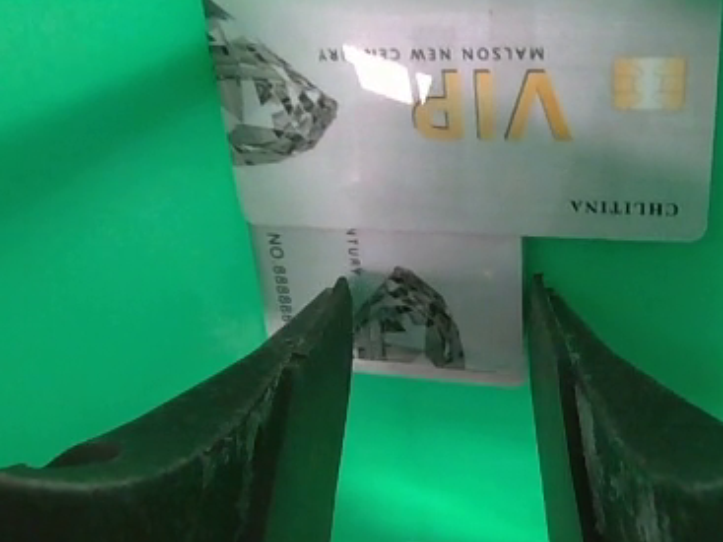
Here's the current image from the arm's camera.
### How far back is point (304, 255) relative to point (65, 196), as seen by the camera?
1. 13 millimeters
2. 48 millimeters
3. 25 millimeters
2

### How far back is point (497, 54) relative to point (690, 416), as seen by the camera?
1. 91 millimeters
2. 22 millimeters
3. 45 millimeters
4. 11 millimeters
3

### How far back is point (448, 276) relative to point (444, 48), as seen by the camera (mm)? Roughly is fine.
24 millimeters

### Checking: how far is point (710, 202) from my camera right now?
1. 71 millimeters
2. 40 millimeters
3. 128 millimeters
3

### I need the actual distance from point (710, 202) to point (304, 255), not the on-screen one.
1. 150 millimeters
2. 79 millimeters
2

